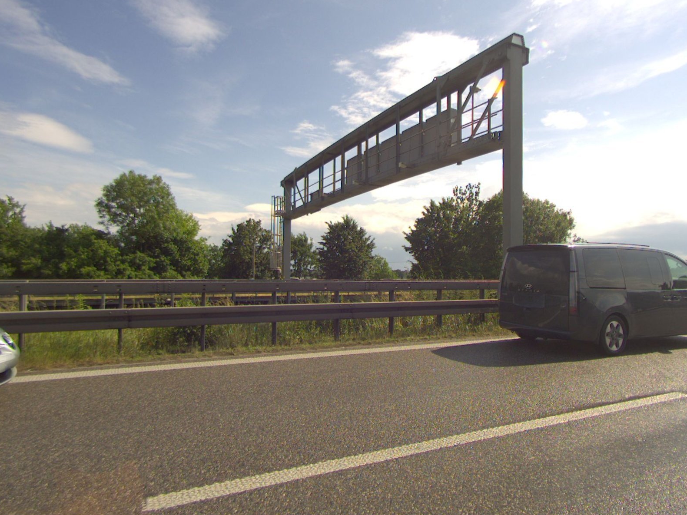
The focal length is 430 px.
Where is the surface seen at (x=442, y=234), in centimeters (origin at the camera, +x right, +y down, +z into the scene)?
(928, -209, 4027)

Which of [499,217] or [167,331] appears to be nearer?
[167,331]

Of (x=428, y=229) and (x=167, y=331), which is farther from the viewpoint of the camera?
(x=428, y=229)

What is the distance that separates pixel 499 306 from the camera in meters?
7.97

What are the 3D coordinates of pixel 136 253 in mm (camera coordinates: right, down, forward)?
(-14553, -255, 30034)

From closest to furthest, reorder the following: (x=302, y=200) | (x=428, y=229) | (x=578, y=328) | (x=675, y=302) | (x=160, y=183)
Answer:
(x=578, y=328) < (x=675, y=302) < (x=302, y=200) < (x=160, y=183) < (x=428, y=229)

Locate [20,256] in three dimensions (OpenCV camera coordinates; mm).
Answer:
(-20462, -53, 26947)

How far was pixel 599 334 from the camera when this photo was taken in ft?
24.4

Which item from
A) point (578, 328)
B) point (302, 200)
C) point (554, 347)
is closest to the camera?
point (578, 328)

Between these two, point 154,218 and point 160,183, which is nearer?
point 154,218

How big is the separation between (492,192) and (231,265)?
2840 cm

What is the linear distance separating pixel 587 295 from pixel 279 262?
2440 centimetres

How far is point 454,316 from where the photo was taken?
10.5 metres

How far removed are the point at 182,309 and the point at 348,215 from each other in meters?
39.4

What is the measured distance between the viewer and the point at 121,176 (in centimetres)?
3009

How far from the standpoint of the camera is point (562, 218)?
47.6 metres

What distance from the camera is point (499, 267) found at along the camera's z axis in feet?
26.8

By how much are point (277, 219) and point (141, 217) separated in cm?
955

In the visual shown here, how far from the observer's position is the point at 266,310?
25.5ft

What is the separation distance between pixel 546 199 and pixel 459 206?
9.44m

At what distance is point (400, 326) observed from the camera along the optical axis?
9.76 m

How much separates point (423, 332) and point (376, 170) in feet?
34.6

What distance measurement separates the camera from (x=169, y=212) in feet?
112
